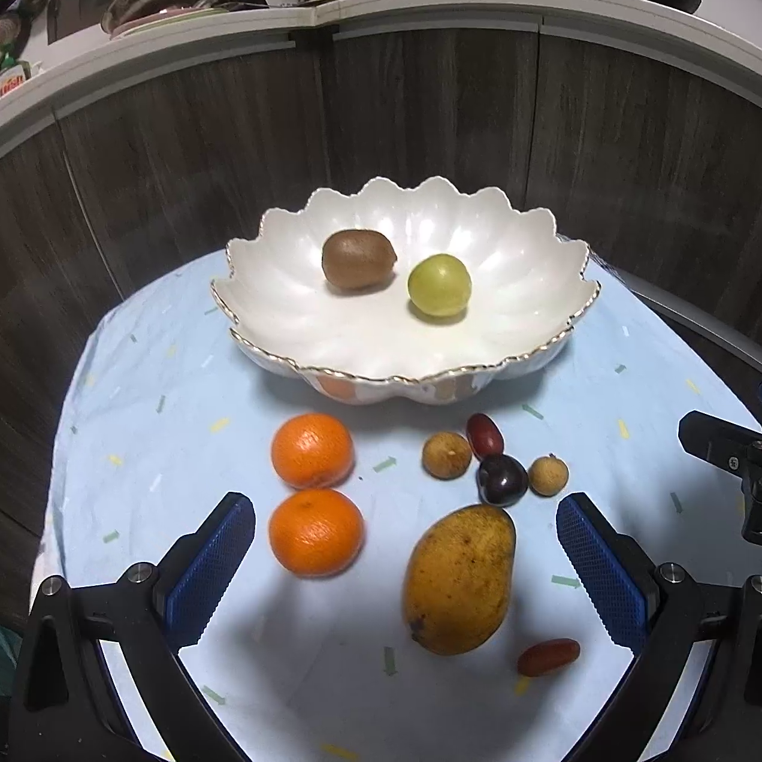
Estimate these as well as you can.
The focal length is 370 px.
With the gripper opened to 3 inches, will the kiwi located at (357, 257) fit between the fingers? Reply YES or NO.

YES.

